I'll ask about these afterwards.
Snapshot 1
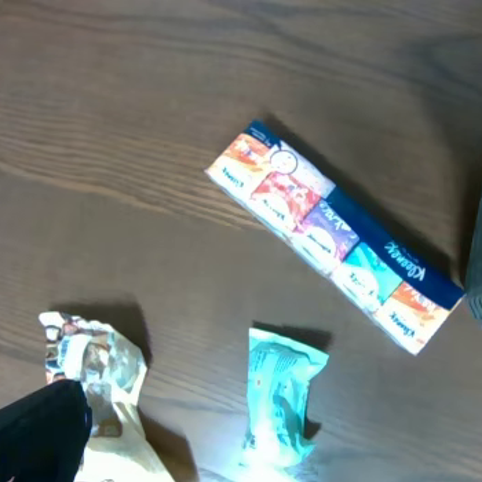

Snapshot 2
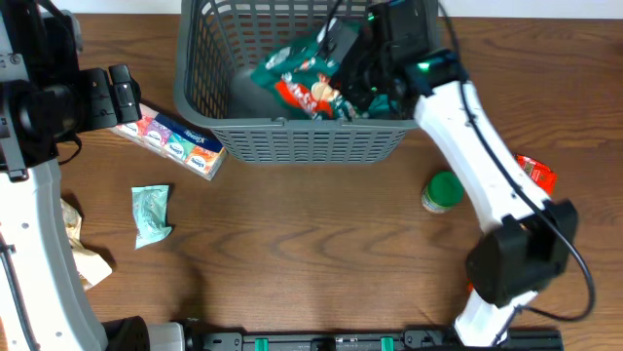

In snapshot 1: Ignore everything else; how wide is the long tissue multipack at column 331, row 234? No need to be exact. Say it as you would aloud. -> eight centimetres
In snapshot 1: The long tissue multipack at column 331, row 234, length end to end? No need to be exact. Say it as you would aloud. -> twenty-seven centimetres
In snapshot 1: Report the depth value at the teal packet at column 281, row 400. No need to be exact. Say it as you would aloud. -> forty-two centimetres
